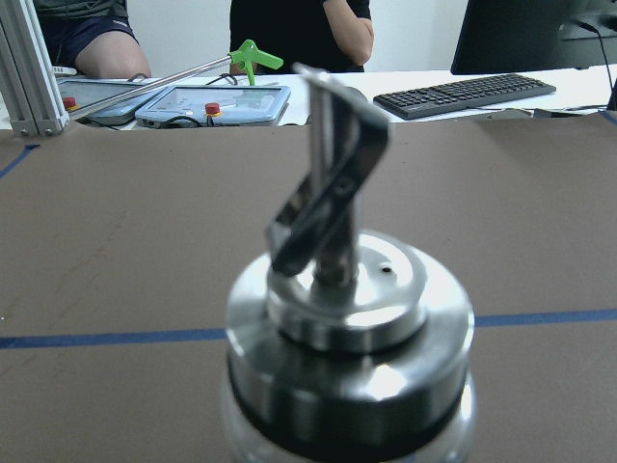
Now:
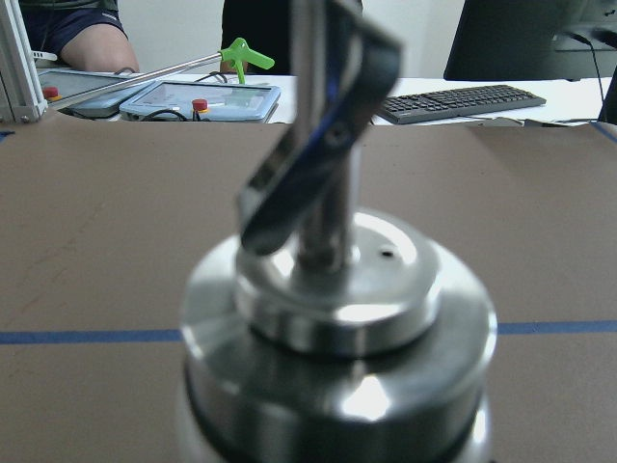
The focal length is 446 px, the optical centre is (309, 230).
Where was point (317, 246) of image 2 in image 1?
[330, 266]
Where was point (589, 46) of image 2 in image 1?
[596, 34]
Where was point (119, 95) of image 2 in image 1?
[133, 102]
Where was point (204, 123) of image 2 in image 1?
[219, 129]
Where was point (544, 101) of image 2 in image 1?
[554, 89]
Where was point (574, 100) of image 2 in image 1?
[583, 88]
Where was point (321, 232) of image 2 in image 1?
[333, 255]
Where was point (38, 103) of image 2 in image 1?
[60, 116]
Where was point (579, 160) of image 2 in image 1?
[588, 150]
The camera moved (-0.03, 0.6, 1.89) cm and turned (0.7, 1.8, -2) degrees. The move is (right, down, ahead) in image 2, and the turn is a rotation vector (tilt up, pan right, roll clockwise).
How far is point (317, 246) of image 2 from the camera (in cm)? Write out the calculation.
Same point in image 1: (330, 266)
Lens distortion: small
Corrected for the turn = (330, 266) rotated by (-0.7, -1.8, 2) degrees = (315, 272)
Parallax in y = 272 - 246 = 26 px
Pixels from centre = 272 - 230 = 42 px
Depth = (focal length * move down - pixels from centre * move ahead) / parallax = (446 * 0.6 - 42 * 1.89) / 26 = (267.6 - 79.38) / 26 = 188.22 / 26 = 7.2 cm
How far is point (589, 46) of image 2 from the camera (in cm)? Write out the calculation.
Same point in image 1: (596, 34)
Lens distortion: small
Corrected for the turn = (596, 34) rotated by (-0.7, -1.8, 2) degrees = (582, 54)
Parallax in y = 54 - 46 = 8 px, too small to triangulate
Estimated depth ≈ 74.5 cm
